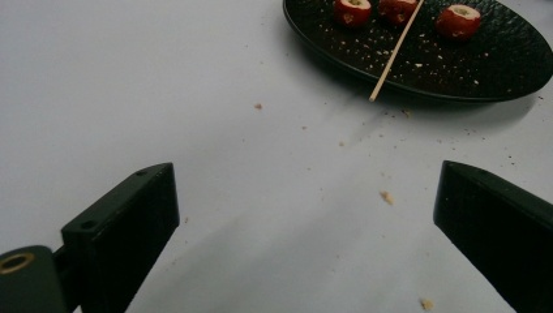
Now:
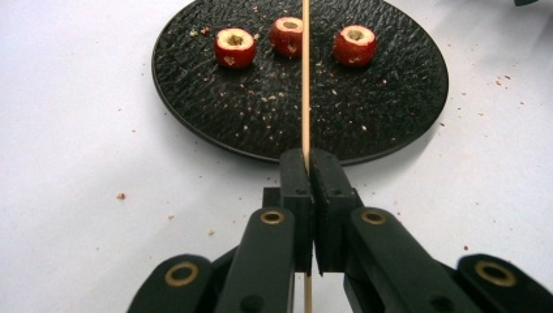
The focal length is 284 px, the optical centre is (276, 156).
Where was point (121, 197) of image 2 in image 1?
[259, 107]
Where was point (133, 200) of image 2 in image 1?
[269, 110]
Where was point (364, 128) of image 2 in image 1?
[476, 82]
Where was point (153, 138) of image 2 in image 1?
[279, 70]
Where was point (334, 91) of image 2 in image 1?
[440, 56]
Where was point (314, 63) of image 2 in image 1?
[418, 34]
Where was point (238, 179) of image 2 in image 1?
[359, 110]
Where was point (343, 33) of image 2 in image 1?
[450, 8]
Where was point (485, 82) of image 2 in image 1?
out of view
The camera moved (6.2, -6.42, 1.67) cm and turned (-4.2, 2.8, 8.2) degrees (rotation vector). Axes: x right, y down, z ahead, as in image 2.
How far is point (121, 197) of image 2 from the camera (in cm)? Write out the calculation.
Same point in image 1: (259, 107)
Lens distortion: small
With the camera's turn undone = (259, 107) rotated by (4.2, -2.8, -8.2) degrees = (236, 89)
Shift in x = 236 − 121 = 115 px
Pixels from centre = 236 − 276 = -40 px
Depth = (focal length × move right − pixels from centre × move ahead) ÷ shift = (284 × 6.2 − (-40) × 1.67) ÷ 115 = (1760.8 − (-66.8)) ÷ 115 = 1827.6 ÷ 115 = 15.9 cm
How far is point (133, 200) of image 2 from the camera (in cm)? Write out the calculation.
Same point in image 1: (269, 110)
Lens distortion: small
With the camera's turn undone = (269, 110) rotated by (4.2, -2.8, -8.2) degrees = (247, 91)
Shift in x = 247 − 133 = 114 px
Pixels from centre = 247 − 276 = -29 px
Depth = (focal length × move right − pixels from centre × move ahead) ÷ shift = (284 × 6.2 − (-29) × 1.67) ÷ 114 = (1760.8 − (-48.43)) ÷ 114 = 1809.23 ÷ 114 = 15.9 cm
